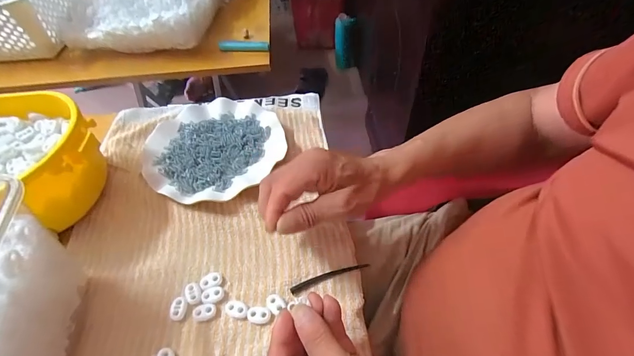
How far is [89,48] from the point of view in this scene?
2.051 ft

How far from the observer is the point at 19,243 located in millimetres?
258

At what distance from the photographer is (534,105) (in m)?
0.371

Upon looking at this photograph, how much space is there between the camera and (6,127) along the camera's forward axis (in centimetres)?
39.3

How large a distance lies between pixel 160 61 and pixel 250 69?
0.543 ft

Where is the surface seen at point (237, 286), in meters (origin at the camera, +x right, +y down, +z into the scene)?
(-0.082, 0.112, 0.341)

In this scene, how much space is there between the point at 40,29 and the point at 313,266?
67.5 cm

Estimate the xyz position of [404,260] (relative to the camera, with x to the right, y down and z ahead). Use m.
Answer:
(0.103, 0.097, 0.390)

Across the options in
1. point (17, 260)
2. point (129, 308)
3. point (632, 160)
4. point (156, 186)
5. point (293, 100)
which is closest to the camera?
point (632, 160)

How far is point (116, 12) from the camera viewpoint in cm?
64.2

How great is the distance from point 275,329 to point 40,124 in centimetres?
38.0

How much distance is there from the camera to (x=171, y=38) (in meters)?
0.599

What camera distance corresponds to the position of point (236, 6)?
29.47 inches

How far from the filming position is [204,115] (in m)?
0.486

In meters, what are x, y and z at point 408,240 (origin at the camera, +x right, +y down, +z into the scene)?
(0.110, 0.076, 0.397)

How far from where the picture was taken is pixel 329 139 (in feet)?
4.435

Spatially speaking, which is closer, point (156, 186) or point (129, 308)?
point (129, 308)

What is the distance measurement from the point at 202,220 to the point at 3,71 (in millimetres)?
615

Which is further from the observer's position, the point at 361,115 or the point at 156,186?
the point at 361,115

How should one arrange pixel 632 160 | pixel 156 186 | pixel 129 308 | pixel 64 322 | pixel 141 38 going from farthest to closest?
pixel 141 38
pixel 156 186
pixel 129 308
pixel 64 322
pixel 632 160

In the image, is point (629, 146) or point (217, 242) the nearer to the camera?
point (629, 146)

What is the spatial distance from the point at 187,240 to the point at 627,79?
42.6 centimetres

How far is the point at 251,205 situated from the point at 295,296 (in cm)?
12.1
